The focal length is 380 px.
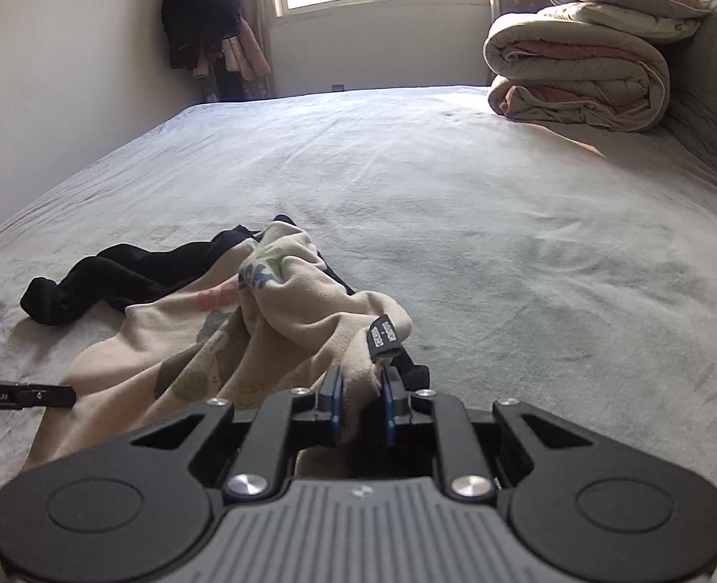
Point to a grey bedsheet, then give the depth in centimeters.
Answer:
(460, 209), 48.0 centimeters

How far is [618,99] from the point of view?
71.2 cm

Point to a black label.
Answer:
[382, 337]

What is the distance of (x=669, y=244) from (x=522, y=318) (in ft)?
0.853

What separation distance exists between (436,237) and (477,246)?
0.050 metres

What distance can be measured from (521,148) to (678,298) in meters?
0.468

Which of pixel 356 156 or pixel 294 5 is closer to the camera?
pixel 356 156

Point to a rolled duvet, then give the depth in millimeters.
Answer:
(578, 80), 738 millimeters

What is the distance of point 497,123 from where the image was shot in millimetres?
815

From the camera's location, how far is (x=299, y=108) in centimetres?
125.2

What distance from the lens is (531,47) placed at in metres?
0.735

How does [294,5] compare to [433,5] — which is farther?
[294,5]

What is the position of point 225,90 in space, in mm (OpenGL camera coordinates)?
(-978, 1475, -2410)

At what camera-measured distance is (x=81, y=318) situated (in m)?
0.389

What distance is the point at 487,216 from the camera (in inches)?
18.00

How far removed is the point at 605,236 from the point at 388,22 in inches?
93.10

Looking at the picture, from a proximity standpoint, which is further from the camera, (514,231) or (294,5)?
(294,5)

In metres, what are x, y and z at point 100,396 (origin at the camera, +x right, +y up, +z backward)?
(-0.195, -0.081, -0.233)

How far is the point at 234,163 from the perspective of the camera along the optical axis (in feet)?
2.595

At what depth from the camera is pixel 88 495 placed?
47 mm
